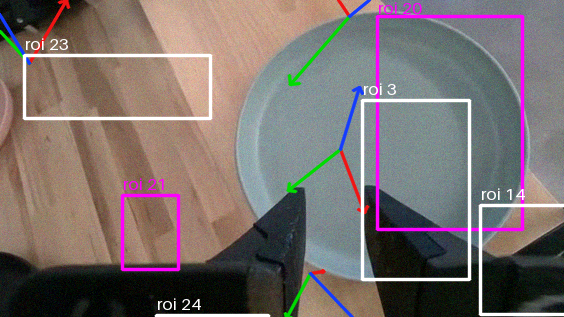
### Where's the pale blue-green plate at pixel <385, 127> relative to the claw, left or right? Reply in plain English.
Right, judging by the image.

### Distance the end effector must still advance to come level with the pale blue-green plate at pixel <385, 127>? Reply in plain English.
119mm more.

